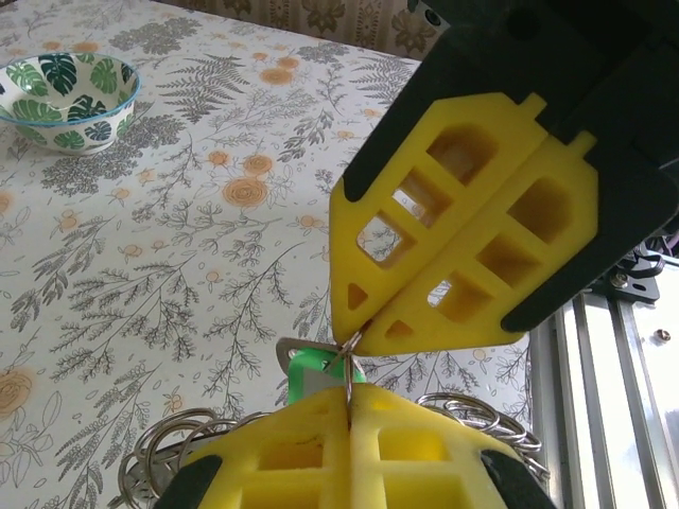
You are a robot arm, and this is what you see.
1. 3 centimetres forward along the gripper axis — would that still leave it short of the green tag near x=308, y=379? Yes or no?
No
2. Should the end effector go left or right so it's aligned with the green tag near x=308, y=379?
Left
